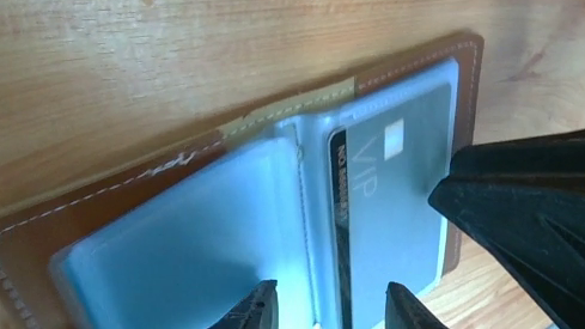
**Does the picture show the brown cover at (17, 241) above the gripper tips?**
yes

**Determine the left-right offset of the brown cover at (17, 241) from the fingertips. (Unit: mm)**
66 millimetres left

